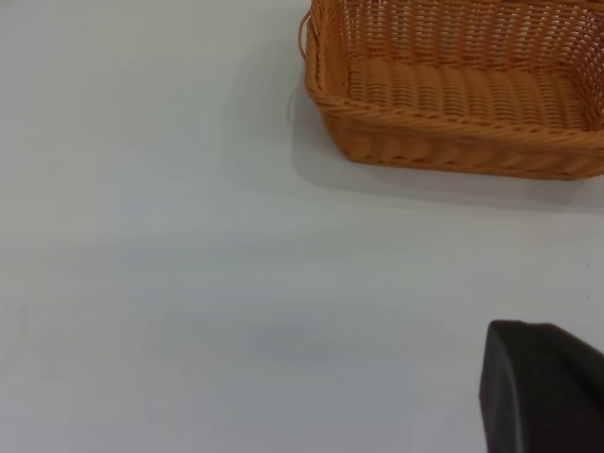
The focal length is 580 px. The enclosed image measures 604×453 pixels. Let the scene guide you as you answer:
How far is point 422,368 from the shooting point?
402mm

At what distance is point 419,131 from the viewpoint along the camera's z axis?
42.5 centimetres

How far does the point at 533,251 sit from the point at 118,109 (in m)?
0.380

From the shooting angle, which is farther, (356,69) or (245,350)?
(356,69)

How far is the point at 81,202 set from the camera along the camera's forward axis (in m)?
0.479

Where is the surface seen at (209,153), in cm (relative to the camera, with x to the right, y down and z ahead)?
(-8.7, -7.1, 50.7)

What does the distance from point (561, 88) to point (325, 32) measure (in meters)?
0.232

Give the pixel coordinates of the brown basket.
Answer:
(453, 142)

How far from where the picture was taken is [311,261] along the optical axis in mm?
450

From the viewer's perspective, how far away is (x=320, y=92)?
0.437 metres

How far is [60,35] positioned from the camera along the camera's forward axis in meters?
0.573

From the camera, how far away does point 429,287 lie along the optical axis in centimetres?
44.0

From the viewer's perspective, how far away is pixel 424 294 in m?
0.436

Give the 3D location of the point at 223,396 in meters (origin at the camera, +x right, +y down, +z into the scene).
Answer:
(-0.057, 0.110, 0.392)

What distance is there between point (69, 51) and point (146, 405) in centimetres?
36.0

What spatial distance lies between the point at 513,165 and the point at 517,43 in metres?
0.159
